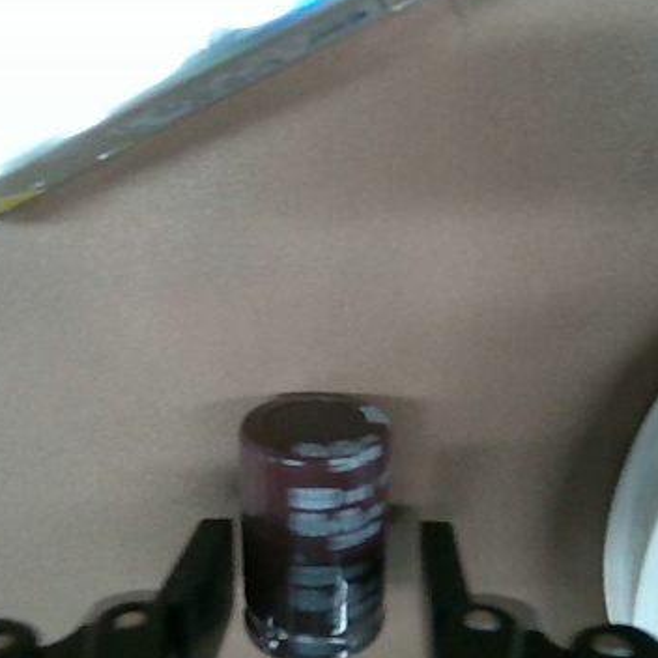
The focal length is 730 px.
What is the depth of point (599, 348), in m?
0.151
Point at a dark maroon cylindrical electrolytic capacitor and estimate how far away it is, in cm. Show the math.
Location: (311, 524)
Endpoints: (241, 525), (387, 530)
Size in the image = sqrt((387 - 241)^2 + (530 - 525)^2) = 146 px
Actual size: about 2.8 cm
Depth = focal length * actual size / size in the image = 730 * 2.8 / 146 = 14.0 cm
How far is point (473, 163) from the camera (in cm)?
14.2
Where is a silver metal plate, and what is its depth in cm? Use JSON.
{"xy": [103, 6], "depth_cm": 10.2}
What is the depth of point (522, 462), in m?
0.159
